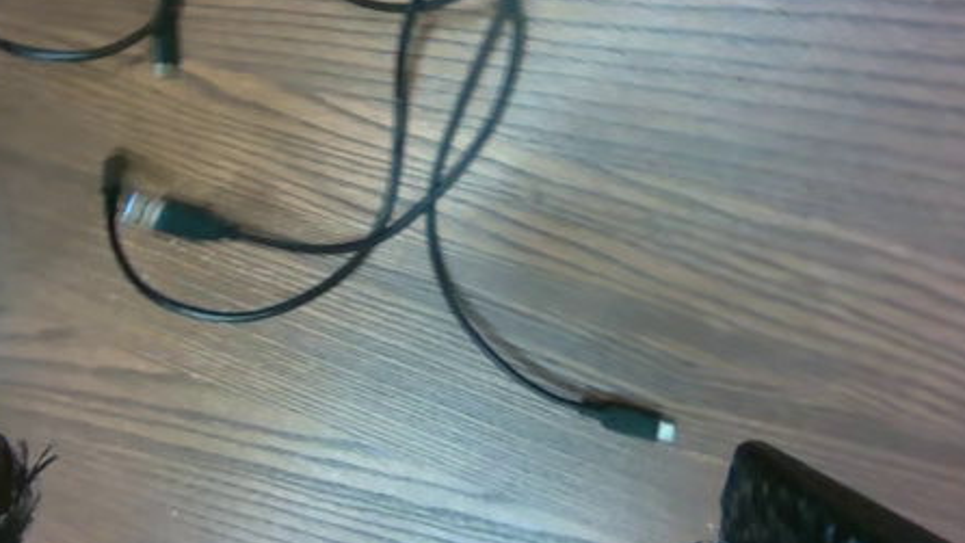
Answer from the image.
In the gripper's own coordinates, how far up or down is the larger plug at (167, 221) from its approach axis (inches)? down by 3.4 inches
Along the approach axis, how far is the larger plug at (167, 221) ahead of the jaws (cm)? 26.5 centimeters
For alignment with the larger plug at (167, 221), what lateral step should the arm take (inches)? left by 4.6 inches
